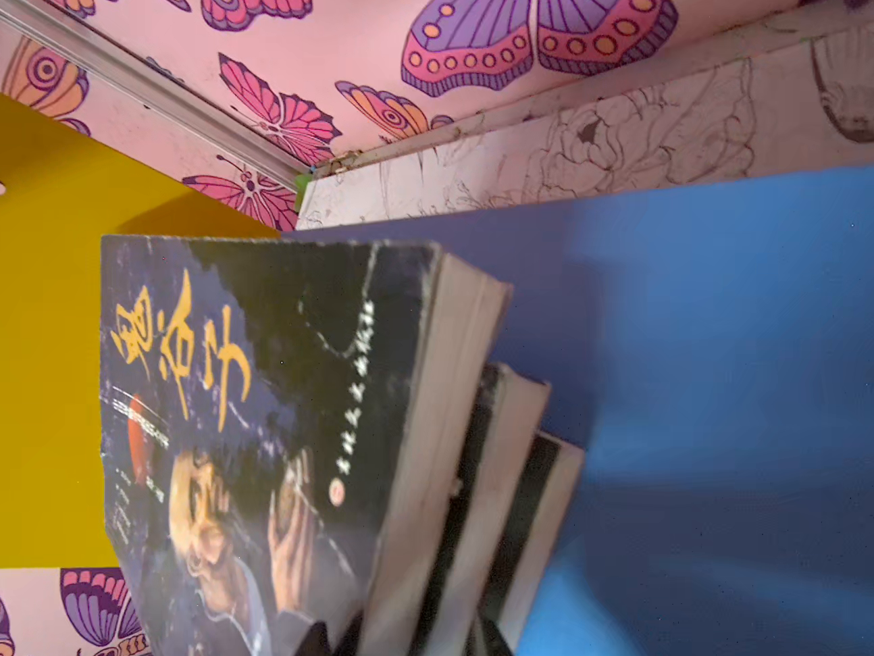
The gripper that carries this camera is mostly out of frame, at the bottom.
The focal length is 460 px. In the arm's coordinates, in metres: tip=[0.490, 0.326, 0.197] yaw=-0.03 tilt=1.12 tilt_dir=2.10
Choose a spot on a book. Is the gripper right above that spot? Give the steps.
Book: at (291, 360)
Going straight down, the gripper lands at: (393, 649)
Offset right in the picture ≈ -0.003 m
Offset up in the picture ≈ 0.054 m
Picture right, in the arm's axes = (cos(yaw), sin(yaw)) = (cos(-0.03), sin(-0.03)) = (1.000, -0.030)
Picture up, in the arm's axes = (-sin(yaw), cos(yaw)) = (0.030, 1.000)
Move = offset right × picture right + offset up × picture up = -0.003 × (1.000, -0.030) + 0.054 × (0.030, 1.000) = (-0.001, 0.054) m
Target = tip + move = (0.490, 0.326) + (-0.001, 0.054) = (0.489, 0.380) m
Length of the move = √((-0.001)² + 0.054²) = 0.054 m
Lined up (within 0.02 m)? 0.054 ≥ 0.02, so no
